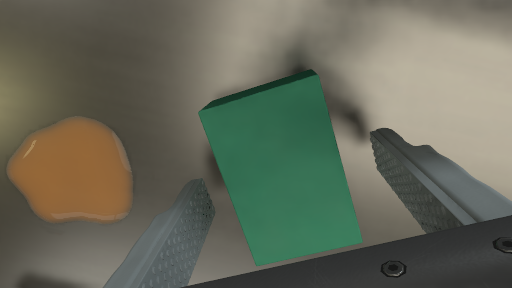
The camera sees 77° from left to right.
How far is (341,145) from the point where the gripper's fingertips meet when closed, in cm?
4.4

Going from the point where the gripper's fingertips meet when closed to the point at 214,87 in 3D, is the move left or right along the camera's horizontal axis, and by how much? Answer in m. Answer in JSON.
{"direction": "left", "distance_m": 0.044}

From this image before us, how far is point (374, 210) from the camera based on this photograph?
0.215 m

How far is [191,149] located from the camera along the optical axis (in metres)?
0.212

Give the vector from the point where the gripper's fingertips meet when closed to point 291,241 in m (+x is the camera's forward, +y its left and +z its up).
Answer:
(0.003, -0.002, -0.039)

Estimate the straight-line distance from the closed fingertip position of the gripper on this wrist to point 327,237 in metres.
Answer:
0.043

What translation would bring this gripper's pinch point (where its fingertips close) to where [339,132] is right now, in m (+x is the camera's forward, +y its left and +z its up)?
(0.017, -0.034, 0.025)

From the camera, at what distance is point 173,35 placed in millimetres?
191

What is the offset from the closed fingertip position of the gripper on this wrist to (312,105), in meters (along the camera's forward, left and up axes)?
(-0.022, -0.010, 0.037)

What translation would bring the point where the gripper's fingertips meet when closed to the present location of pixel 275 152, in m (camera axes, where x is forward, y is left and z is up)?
(-0.013, 0.008, 0.013)

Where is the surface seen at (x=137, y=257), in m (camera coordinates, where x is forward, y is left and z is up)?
(0.120, 0.045, -0.043)

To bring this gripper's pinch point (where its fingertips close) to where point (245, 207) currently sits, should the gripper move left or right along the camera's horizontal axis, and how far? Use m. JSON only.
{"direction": "left", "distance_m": 0.024}

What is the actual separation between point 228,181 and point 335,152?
0.198ft

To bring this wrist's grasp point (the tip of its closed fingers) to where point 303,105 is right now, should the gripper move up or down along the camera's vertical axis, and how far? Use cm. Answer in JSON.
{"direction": "up", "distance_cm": 3.7}

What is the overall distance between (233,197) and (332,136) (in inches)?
2.53

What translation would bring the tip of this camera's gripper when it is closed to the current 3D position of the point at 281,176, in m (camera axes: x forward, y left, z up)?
(-0.009, 0.004, 0.000)

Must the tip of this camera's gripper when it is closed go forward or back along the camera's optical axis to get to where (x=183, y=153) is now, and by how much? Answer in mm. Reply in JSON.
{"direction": "forward", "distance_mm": 30}

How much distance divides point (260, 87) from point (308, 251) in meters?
0.099

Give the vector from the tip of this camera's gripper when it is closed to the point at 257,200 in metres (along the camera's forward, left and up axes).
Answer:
(-0.003, 0.018, -0.015)

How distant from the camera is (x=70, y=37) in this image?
7.74 inches
